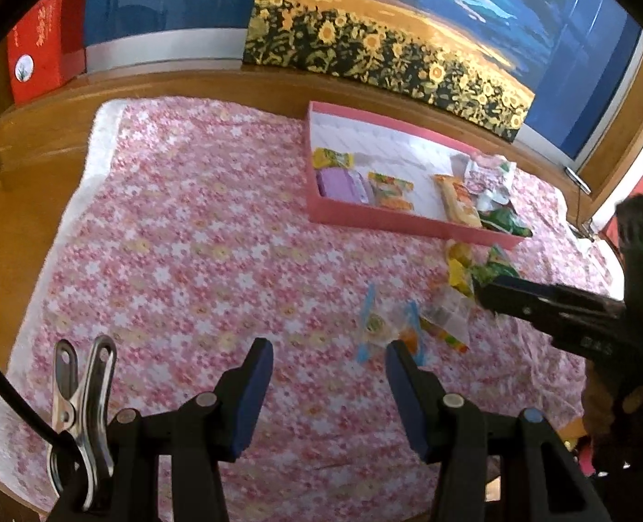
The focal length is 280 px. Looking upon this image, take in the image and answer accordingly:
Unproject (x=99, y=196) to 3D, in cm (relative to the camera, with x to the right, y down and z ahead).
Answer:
(-20.0, -6.1, 19.0)

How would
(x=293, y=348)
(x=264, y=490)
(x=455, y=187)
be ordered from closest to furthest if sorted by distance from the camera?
1. (x=264, y=490)
2. (x=293, y=348)
3. (x=455, y=187)

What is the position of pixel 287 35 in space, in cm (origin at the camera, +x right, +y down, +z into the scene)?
(-4.6, -29.8, 27.8)

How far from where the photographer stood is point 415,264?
0.24 m

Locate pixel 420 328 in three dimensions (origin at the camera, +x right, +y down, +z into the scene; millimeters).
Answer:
(74, 50, 196)

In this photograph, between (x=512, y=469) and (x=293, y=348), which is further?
(x=293, y=348)

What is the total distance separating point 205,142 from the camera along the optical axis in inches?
10.69

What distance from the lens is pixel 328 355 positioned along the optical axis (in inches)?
6.74

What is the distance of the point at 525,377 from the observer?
184 millimetres

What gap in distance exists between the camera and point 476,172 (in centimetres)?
32.9

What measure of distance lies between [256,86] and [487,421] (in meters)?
0.37

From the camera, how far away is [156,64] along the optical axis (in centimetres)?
28.0

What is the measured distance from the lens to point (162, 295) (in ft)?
0.54

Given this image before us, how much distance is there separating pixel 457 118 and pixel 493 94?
0.09 m

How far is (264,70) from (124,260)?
0.28 m

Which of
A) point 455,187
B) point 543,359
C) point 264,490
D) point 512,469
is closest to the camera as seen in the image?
point 512,469

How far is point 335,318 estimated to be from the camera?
0.19 meters

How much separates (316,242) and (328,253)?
0.01m

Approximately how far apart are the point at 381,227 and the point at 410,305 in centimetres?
7.9

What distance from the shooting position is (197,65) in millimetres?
284

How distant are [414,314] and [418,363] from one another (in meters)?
0.04

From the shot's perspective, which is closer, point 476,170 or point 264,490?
point 264,490

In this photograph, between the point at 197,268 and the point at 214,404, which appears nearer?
the point at 214,404
